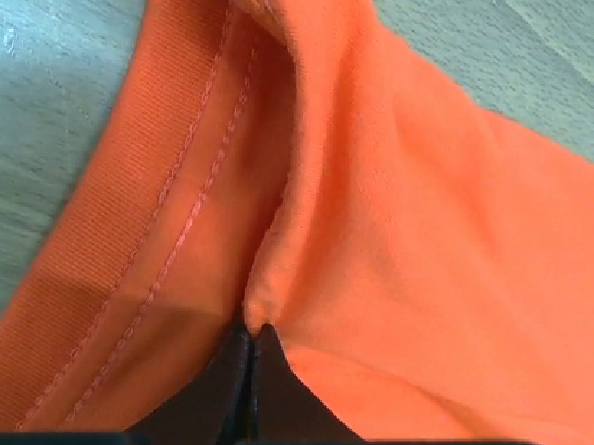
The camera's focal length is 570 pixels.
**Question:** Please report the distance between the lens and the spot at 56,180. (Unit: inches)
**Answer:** 5.0 in

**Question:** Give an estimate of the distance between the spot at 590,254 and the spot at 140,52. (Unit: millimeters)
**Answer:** 167 mm

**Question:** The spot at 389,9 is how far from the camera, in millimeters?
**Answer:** 157 mm

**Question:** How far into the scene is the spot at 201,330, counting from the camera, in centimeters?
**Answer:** 14.1 cm

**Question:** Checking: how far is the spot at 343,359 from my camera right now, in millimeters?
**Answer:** 159 mm

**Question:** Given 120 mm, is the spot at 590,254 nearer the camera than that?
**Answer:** no

